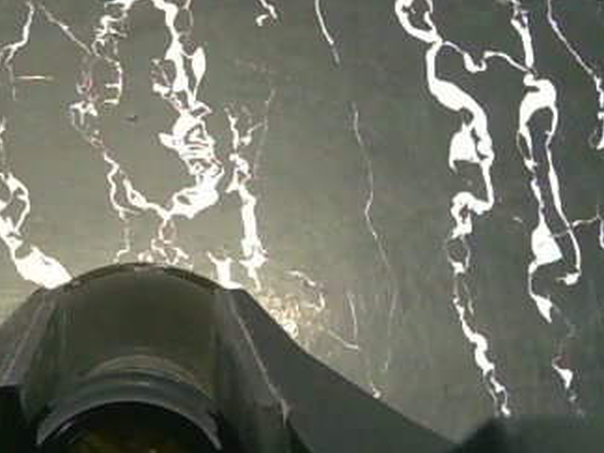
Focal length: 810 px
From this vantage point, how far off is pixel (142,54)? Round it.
39 centimetres

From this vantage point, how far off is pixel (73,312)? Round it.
13 centimetres

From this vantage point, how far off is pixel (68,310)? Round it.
13 centimetres

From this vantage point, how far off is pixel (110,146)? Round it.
38 centimetres

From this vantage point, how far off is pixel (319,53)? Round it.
41 centimetres

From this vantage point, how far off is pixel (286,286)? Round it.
39 centimetres

